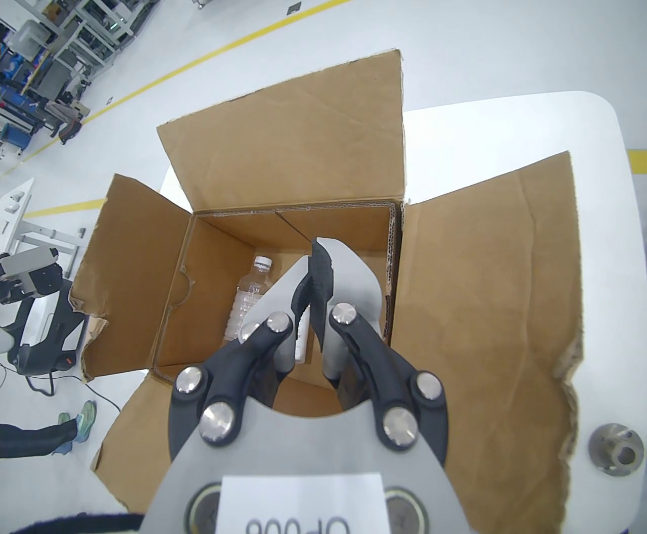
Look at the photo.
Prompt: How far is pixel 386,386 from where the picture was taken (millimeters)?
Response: 65

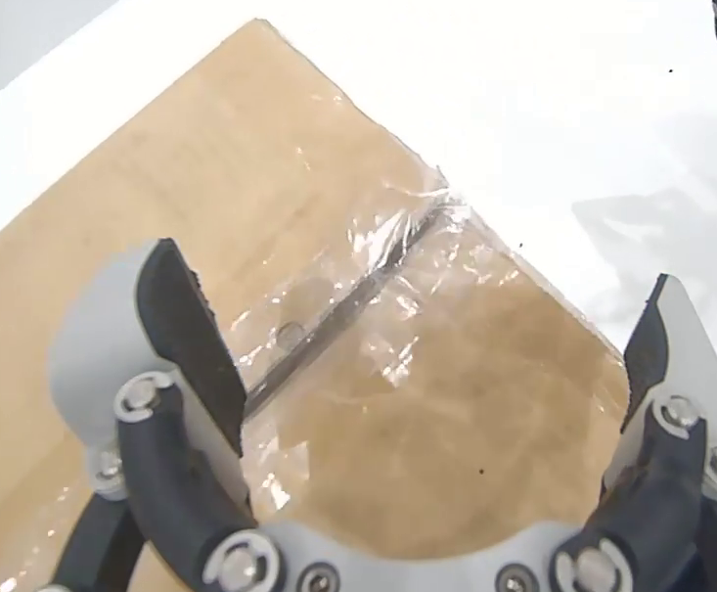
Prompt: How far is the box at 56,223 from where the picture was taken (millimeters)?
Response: 195

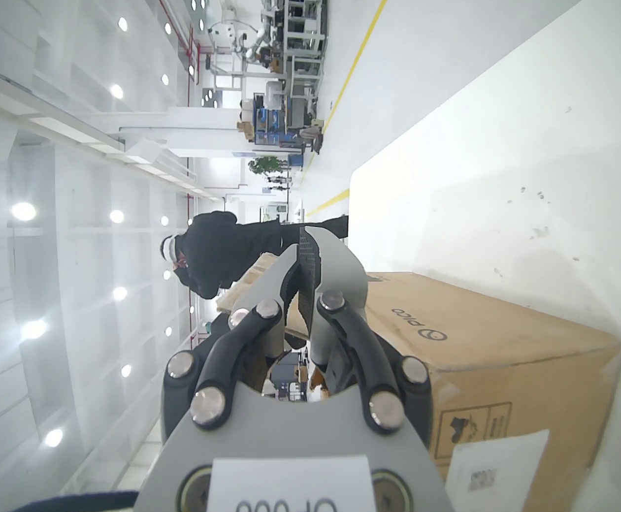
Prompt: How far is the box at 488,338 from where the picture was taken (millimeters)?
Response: 157

